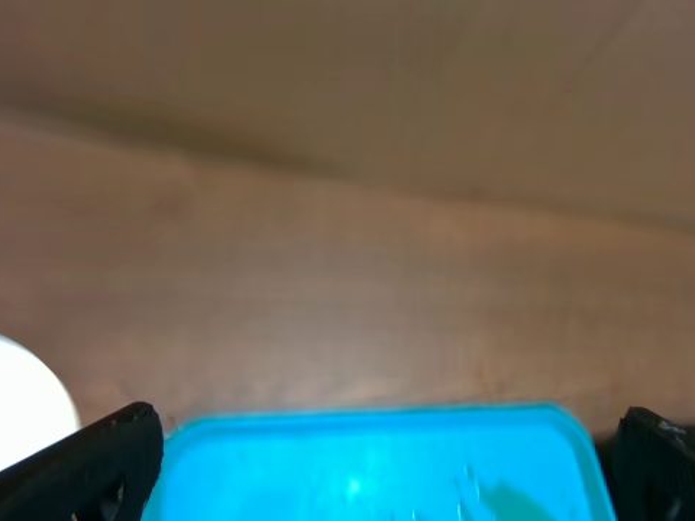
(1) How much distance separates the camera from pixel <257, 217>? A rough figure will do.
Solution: Around 51 cm
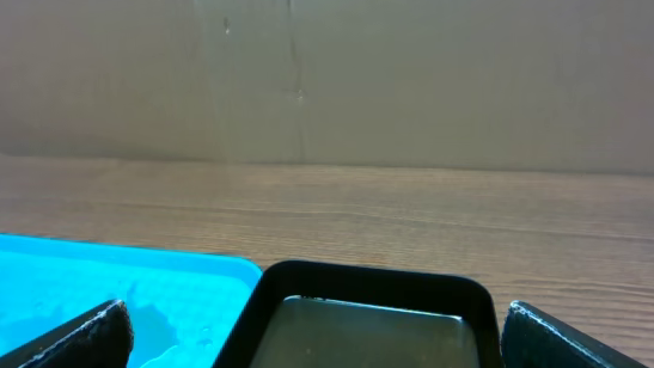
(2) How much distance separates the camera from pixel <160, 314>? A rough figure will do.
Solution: Around 35 cm
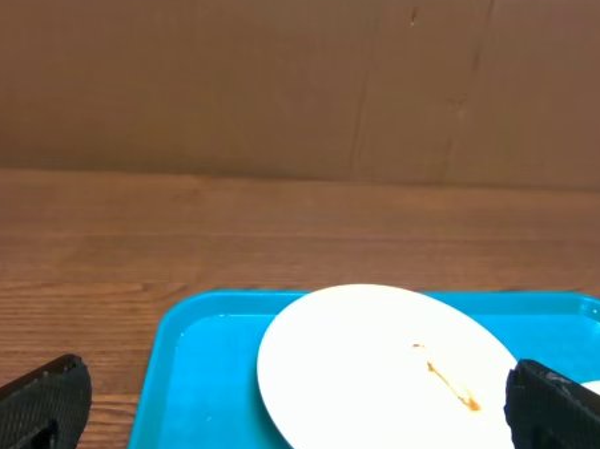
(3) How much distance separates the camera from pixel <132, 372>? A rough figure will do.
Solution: Around 30 cm
